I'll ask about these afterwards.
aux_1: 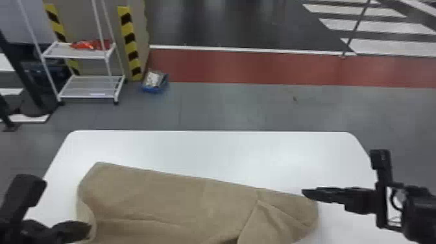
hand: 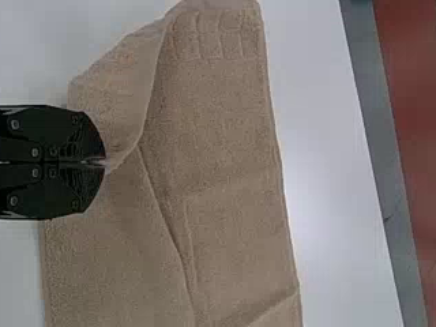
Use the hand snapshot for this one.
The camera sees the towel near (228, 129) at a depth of 36.2 cm.
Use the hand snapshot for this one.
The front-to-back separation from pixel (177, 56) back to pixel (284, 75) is 9.1 cm.
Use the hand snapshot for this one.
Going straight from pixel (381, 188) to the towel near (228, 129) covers 204.8 cm.
